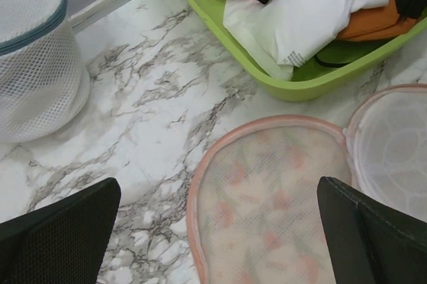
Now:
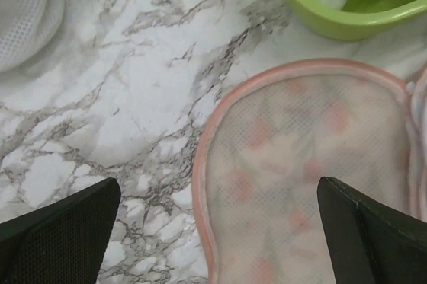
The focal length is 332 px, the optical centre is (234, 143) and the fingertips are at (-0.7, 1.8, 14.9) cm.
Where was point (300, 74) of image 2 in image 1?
[265, 127]
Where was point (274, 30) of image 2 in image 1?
[246, 98]
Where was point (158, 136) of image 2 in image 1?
[160, 180]
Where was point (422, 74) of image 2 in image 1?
[351, 121]
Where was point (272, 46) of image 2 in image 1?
[244, 109]
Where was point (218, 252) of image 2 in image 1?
[208, 269]
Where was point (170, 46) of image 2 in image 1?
[168, 112]
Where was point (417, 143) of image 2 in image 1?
[354, 172]
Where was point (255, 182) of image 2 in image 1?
[236, 211]
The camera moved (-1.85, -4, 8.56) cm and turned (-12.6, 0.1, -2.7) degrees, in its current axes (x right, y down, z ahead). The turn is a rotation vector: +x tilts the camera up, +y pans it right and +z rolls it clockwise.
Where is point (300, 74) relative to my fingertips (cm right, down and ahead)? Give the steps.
Same point in image 1: (265, 127)
Lens distortion: small
Corrected for the turn = (265, 127) rotated by (12.6, -0.1, 2.7) degrees = (268, 53)
Shift in x = 268 - 300 = -32 px
Pixels from centre = 268 - 234 = 34 px
Depth = (focal length * move right - pixels from centre * move ahead) / shift = (332 * (-1.85) - 34 * 8.56) / (-32) = (-614.2 - 291.04) / (-32) = -905.24 / (-32) = 28.3 cm
Right of the camera = (x - centre x) * depth / focal length = (300 - 234) * 28.3 / 332 = 5.6 cm
Down from the camera = (y - centre y) * depth / focal length = (74 - 143) * 28.3 / 332 = -5.9 cm
From the fingertips = (right, down, depth) - fingertips = (5.6, -5.9, 28.3) - (-0.7, 1.8, 14.9) = (6.3, -7.7, 13.4) cm
If I closed now, would that point be between the fingertips? no
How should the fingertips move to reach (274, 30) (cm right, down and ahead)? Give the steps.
Same point in image 1: (246, 98)
Lens distortion: small
Corrected for the turn = (246, 98) rotated by (12.6, -0.1, 2.7) degrees = (250, 21)
Shift in x = 250 - 274 = -24 px
Pixels from centre = 250 - 234 = 16 px
Depth = (focal length * move right - pixels from centre * move ahead) / shift = (332 * (-1.85) - 16 * 8.56) / (-24) = (-614.2 - 136.96) / (-24) = -751.16 / (-24) = 31.3 cm
Right of the camera = (x - centre x) * depth / focal length = (274 - 234) * 31.3 / 332 = 3.8 cm
Down from the camera = (y - centre y) * depth / focal length = (30 - 143) * 31.3 / 332 = -10.7 cm
From the fingertips = (right, down, depth) - fingertips = (3.8, -10.7, 31.3) - (-0.7, 1.8, 14.9) = (4.5, -12.5, 16.4) cm
If I closed now, would that point be between the fingertips? no
